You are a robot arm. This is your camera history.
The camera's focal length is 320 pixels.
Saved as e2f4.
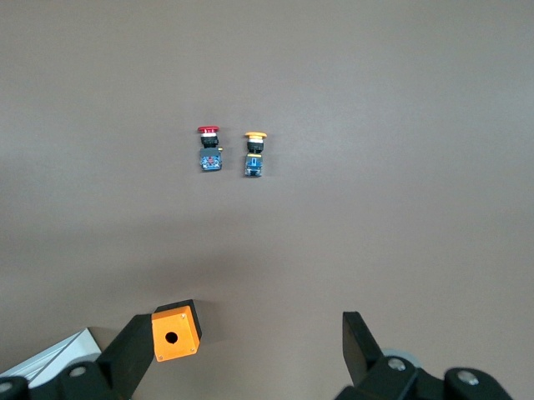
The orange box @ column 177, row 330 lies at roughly fifty-six centimetres from the camera.
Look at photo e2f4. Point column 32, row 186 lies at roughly fifty-nine centimetres from the camera.
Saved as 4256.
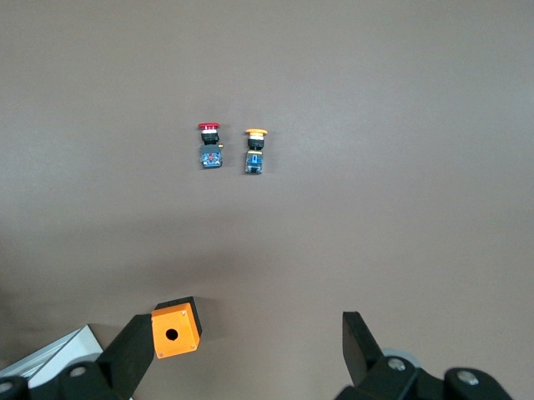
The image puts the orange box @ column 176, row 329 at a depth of fifty-six centimetres.
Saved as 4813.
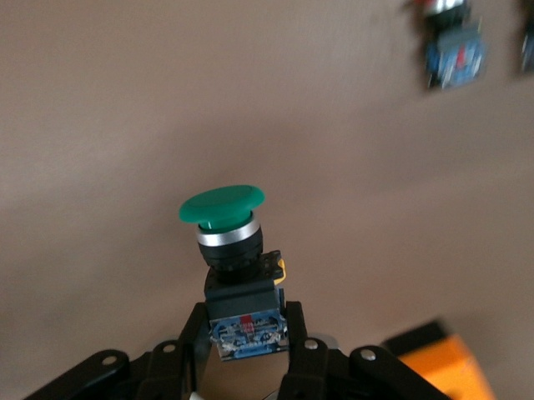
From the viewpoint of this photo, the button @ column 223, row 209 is fourteen centimetres away.
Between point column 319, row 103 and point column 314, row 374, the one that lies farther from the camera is point column 319, row 103.
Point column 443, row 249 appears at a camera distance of thirty-three centimetres.
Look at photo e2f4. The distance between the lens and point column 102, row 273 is sixty-one centimetres.
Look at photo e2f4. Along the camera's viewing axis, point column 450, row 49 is fifty-eight centimetres out.
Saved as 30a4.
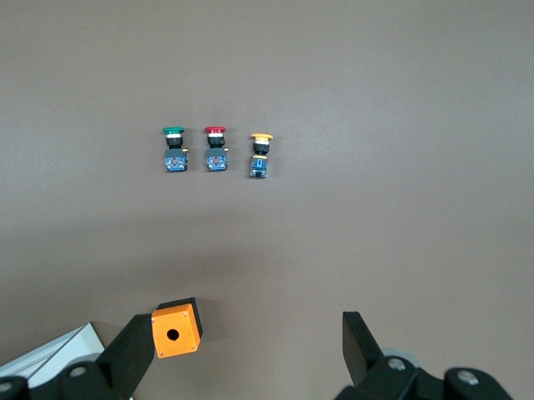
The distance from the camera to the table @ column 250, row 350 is sixty-four centimetres.
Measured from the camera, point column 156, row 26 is fifty-seven centimetres away.
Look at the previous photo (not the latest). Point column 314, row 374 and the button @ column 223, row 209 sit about seven centimetres from each other.
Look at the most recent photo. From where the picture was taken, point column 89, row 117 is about fifty-nine centimetres away.
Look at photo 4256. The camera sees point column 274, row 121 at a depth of fifty-nine centimetres.
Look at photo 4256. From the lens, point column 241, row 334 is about sixty-four centimetres away.
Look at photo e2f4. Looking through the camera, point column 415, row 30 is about fifty-eight centimetres away.
